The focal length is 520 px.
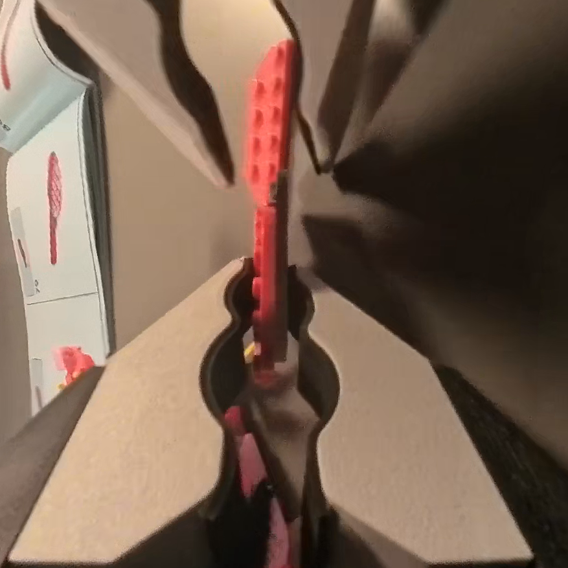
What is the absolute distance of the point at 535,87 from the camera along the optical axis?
0.350ft

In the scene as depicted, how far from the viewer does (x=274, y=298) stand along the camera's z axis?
11.9 cm

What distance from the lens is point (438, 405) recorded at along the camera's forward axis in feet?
0.285

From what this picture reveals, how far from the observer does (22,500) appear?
6.8 cm

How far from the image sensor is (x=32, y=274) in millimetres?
320

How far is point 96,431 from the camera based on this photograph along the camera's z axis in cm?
8.0

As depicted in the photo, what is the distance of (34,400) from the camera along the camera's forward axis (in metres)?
0.332

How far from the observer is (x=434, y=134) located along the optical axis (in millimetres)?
123

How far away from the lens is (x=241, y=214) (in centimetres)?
17.5
